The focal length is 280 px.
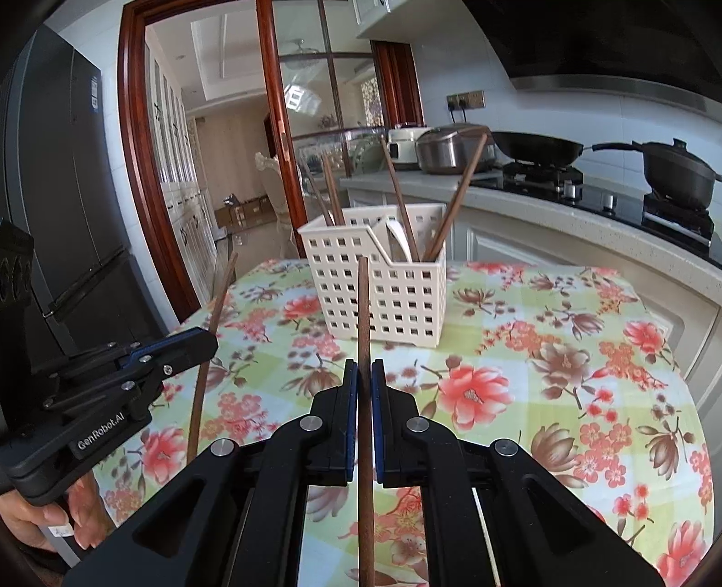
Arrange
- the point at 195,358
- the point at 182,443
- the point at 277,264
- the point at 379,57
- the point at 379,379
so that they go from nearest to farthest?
the point at 379,379, the point at 195,358, the point at 182,443, the point at 277,264, the point at 379,57

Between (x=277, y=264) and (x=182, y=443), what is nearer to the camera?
(x=182, y=443)

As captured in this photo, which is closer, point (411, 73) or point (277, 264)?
point (277, 264)

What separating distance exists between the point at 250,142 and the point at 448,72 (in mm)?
5095

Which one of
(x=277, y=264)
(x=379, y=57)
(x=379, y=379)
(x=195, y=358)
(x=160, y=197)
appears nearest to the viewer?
(x=379, y=379)

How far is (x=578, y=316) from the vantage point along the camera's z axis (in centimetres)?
30.8

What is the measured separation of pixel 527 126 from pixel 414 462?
1.303m

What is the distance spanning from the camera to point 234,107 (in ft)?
13.626

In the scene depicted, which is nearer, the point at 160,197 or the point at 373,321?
the point at 373,321

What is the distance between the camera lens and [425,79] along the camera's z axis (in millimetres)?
1262

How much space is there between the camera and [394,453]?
0.070 meters

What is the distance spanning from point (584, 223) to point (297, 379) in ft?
1.781

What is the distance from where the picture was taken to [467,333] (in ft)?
1.080

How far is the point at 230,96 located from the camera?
11.734 ft

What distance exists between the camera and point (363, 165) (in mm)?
1584

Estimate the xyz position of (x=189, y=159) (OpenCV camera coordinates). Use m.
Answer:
(-2.043, -1.604, 2.644)

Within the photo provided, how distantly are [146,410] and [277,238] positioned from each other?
3.860 meters

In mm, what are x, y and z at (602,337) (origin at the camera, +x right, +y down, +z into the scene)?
(311, 54, 262)

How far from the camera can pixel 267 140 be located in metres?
5.111

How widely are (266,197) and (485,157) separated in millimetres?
5367

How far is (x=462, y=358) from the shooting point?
0.296 meters

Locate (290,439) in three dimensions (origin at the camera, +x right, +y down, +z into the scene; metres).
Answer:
(-0.020, 0.041, 0.071)

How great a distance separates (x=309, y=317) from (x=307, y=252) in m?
0.141
